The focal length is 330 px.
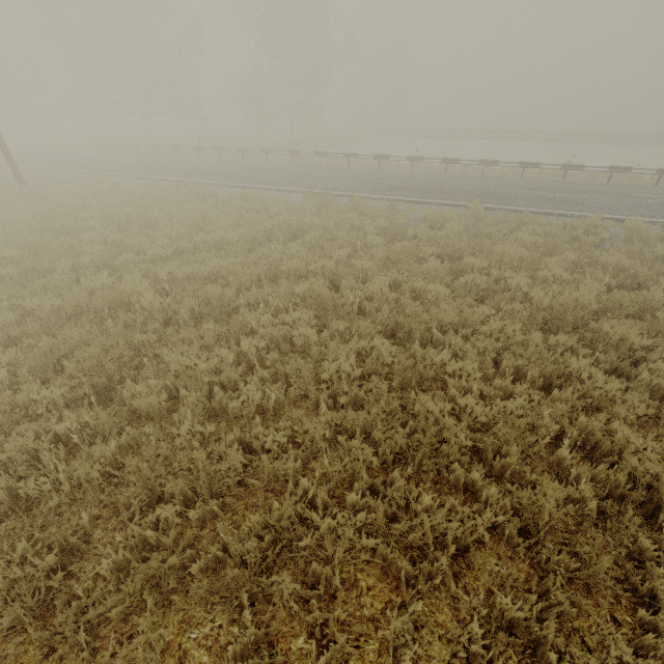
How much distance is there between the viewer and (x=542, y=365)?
4879mm

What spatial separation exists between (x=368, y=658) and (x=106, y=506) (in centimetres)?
298

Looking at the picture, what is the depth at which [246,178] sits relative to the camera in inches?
683

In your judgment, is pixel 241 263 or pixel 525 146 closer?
pixel 241 263

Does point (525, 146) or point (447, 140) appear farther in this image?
point (447, 140)

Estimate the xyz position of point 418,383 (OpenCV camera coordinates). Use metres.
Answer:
(1.31, 0.78, 5.04)

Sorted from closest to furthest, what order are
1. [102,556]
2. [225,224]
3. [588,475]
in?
[102,556] → [588,475] → [225,224]

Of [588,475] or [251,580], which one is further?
[588,475]

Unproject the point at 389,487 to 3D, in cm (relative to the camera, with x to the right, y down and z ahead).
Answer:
(64, 173, 371)

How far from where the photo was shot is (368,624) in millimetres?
2773

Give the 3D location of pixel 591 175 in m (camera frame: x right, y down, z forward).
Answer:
(14.45, -8.68, 18.45)

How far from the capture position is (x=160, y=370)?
17.8 ft

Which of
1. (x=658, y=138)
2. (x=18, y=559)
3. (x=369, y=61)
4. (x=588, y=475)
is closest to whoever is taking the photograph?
(x=18, y=559)

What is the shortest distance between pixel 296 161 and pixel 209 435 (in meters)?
24.0

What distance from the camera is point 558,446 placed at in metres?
4.21

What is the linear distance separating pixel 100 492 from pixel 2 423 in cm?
198

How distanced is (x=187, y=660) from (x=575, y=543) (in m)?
3.45

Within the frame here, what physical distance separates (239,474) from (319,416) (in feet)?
3.75

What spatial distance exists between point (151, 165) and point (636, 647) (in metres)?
26.4

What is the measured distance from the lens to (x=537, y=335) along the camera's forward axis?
554cm

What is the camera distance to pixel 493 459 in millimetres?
4066

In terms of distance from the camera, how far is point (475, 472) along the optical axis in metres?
3.66
